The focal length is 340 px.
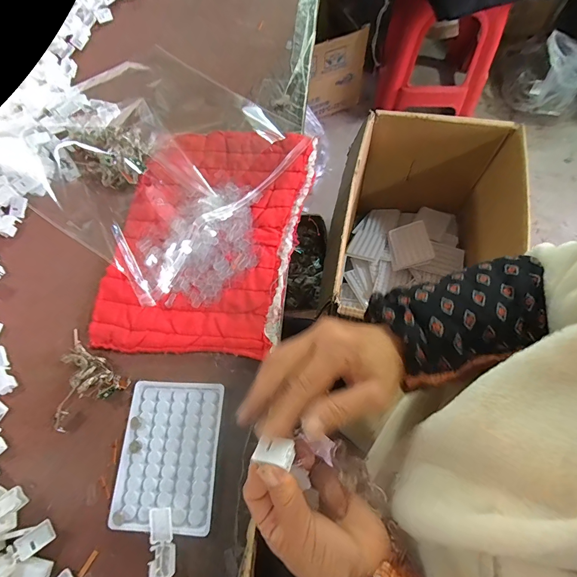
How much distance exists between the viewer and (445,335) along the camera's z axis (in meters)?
0.276

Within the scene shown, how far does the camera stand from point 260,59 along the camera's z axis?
0.525m

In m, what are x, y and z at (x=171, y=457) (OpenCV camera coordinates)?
(-0.114, 0.163, 0.325)

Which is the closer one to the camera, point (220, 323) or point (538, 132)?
point (220, 323)

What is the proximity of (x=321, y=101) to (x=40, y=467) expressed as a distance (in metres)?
1.409

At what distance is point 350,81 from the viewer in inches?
51.01

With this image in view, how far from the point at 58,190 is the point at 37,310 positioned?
14.9 centimetres

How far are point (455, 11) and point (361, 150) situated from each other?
2.351 ft

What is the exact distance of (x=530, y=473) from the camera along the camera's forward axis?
7.24 inches

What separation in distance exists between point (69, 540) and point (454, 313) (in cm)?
40.1

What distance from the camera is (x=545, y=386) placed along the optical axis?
8.11 inches

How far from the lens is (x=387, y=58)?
4.032 feet

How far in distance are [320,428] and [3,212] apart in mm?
488

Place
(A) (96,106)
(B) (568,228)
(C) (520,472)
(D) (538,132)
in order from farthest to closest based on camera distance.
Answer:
(D) (538,132)
(B) (568,228)
(A) (96,106)
(C) (520,472)

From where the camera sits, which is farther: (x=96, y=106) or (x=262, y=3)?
(x=262, y=3)

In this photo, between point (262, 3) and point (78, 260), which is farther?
point (262, 3)

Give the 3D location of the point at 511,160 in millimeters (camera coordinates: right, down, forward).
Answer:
(492, -283, 740)

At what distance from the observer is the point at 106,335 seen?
1.219 ft

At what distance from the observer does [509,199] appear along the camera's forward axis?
802 millimetres

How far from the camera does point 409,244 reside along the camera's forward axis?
3.002ft

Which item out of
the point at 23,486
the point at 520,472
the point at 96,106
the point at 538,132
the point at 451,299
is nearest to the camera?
the point at 520,472

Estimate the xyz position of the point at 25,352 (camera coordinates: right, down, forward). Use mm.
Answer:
(-297, 73, 378)

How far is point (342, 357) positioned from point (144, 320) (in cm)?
24.0
